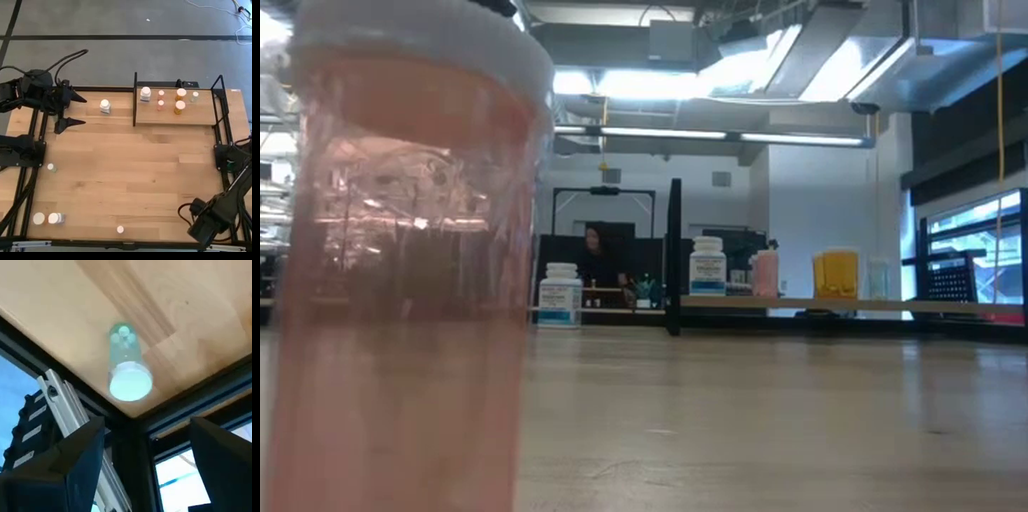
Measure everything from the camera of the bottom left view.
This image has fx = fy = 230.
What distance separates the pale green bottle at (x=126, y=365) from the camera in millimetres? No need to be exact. 127mm
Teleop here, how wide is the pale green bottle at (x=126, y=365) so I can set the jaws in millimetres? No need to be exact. 23mm
